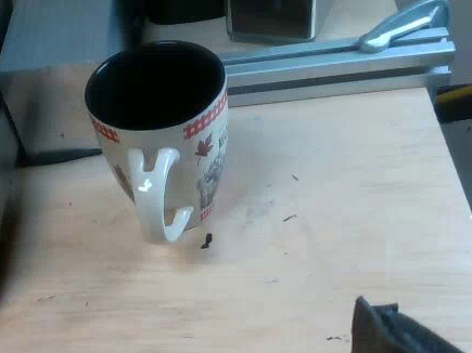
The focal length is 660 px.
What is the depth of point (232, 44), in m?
0.574
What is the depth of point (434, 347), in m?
0.089
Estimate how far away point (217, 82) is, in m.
0.393
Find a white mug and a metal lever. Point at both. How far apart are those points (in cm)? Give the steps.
White mug: pixel (161, 133), depth ≈ 36.2 cm
Metal lever: pixel (403, 24), depth ≈ 48.9 cm
Difference in the image plane ≈ 20.4 cm
Depth difference = 48.9 − 36.2 = 12.7 cm
Distance = √(difference in the image plane² + depth difference²) = √(20.4² + 12.7²) = 24.0 cm
